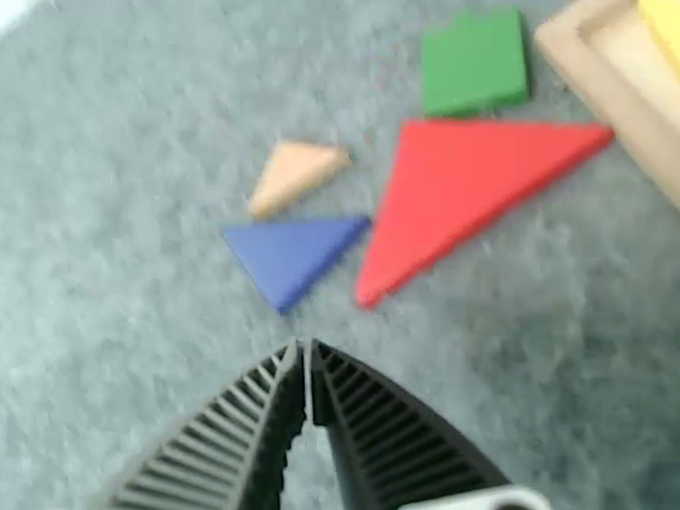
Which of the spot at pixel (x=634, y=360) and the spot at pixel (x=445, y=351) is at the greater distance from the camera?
the spot at pixel (x=445, y=351)
